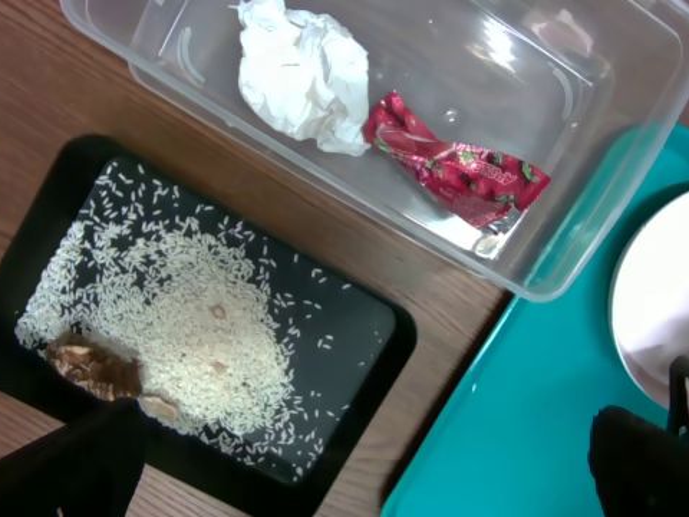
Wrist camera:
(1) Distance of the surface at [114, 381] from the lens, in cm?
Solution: 35.1
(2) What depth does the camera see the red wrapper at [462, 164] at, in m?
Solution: 0.312
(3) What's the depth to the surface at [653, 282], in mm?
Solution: 355
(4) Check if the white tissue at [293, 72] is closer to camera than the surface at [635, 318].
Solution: Yes.
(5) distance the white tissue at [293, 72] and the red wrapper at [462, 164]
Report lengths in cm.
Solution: 12.7
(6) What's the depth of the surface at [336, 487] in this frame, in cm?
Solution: 37.6
